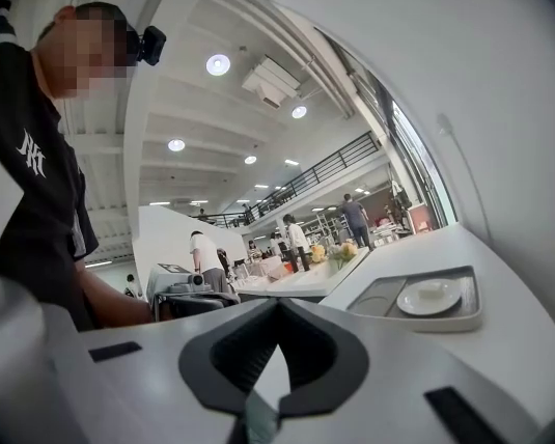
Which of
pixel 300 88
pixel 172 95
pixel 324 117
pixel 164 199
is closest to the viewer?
pixel 172 95

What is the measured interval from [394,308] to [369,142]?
566.2 centimetres

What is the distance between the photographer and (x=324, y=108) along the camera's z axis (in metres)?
4.781

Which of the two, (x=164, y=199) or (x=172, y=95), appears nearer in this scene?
(x=172, y=95)

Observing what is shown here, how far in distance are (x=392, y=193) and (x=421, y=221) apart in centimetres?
108.9

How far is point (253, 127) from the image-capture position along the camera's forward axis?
15.523 ft

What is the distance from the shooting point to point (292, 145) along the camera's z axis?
5535 mm

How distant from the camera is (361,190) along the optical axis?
16.487 ft

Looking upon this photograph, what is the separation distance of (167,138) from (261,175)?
3.722m

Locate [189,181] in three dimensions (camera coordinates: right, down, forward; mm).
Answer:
(-3666, -1704, 5889)

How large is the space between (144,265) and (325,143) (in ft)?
21.599

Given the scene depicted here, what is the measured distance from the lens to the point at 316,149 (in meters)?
5.344

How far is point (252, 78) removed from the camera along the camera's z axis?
9.964 ft

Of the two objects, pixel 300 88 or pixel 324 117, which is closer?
pixel 300 88

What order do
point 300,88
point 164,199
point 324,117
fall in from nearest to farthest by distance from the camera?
point 300,88 → point 324,117 → point 164,199

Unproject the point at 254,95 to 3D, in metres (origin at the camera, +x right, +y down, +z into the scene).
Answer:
(-0.644, -3.547, 3.668)

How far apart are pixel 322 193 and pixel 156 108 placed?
18.488 ft

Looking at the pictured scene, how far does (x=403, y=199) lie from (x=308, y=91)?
4.040m

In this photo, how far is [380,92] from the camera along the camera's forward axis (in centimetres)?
176.4

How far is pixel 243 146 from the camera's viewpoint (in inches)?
217.60

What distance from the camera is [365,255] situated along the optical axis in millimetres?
975

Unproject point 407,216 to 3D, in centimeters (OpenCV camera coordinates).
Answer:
(298.0, -13.0, 298.6)

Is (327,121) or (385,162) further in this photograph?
(327,121)
